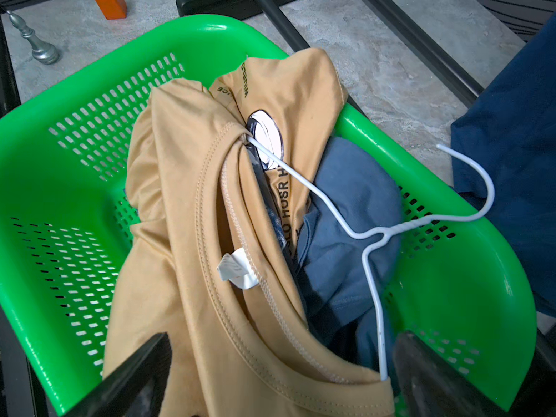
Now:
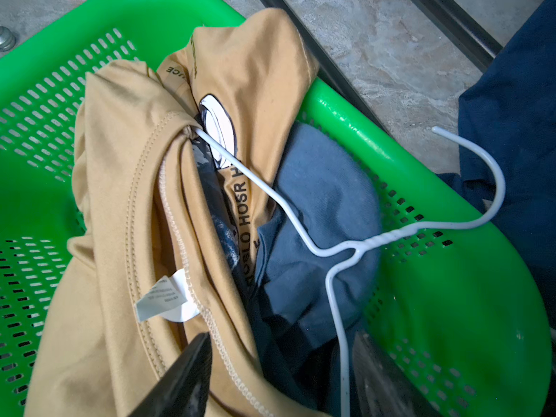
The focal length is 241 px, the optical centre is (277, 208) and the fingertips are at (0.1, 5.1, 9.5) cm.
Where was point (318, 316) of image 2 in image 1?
[347, 295]
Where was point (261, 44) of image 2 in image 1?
[306, 74]
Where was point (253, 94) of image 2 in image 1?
[297, 112]
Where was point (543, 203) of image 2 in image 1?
[521, 205]
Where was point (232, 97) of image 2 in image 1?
[281, 113]
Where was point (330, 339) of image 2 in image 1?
[355, 318]
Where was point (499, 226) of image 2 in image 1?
[491, 220]
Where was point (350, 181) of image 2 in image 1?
[378, 181]
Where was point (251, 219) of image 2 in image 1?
[291, 212]
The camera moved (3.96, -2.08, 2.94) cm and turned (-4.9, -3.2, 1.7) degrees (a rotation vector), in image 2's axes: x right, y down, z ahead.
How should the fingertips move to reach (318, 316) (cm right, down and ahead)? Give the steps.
Match in image 1: (347, 295)
Lens distortion: small
Without the rotation = (347, 295) rotated by (4.9, 3.2, -1.7) degrees = (362, 271)
Disparity in y = 271 − 316 = -45 px
Pixels from centre = 271 − 208 = 63 px
Depth = (focal length × move down − pixels from centre × move ahead) ÷ disparity = (241 × (-2.08) − 63 × 2.94) ÷ (-45) = (-501.28 − 185.22) ÷ (-45) = -686.5 ÷ (-45) = 15.3 cm
Right of the camera ≈ 2.6 cm
Down from the camera ≈ 6.4 cm
Offset = (right, down, depth) − fingertips = (2.6, 6.4, 15.3) − (0.1, 5.1, 9.5) = (2.5, 1.3, 5.8) cm
Between the fingers? no
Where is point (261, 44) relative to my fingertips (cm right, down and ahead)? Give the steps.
Match in image 1: (306, 74)
Lens distortion: small
Without the rotation = (306, 74) rotated by (4.9, 3.2, -1.7) degrees = (317, 43)
Disparity in x = 317 − 261 = 56 px
Pixels from centre = 317 − 277 = 40 px
Depth = (focal length × move right − pixels from centre × move ahead) ÷ disparity = (241 × 3.96 − 40 × 2.94) ÷ 56 = (954.36 − 117.6) ÷ 56 = 836.76 ÷ 56 = 14.9 cm
Right of the camera ≈ -1.0 cm
Down from the camera ≈ -9.5 cm
Offset = (right, down, depth) − fingertips = (-1.0, -9.5, 14.9) − (0.1, 5.1, 9.5) = (-1.1, -14.6, 5.4) cm
Between the fingers? no
